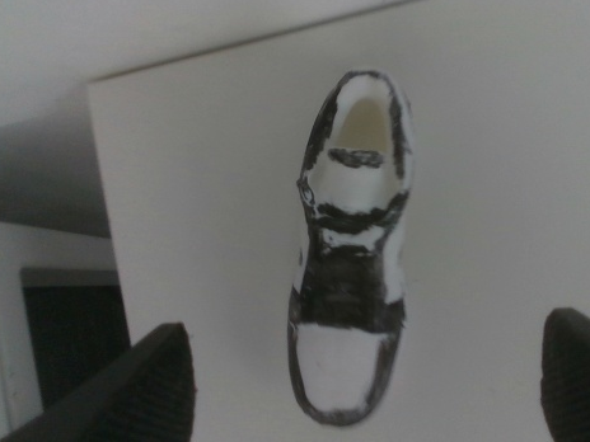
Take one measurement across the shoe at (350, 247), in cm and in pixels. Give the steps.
True span ≈ 4.5 cm
Edges: (306, 246), (399, 250)
Span in the image = √((399 - 306)² + (250 - 246)²) = 93 px
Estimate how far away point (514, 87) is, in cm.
31.5
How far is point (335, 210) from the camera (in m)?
0.247
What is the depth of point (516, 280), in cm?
29.8
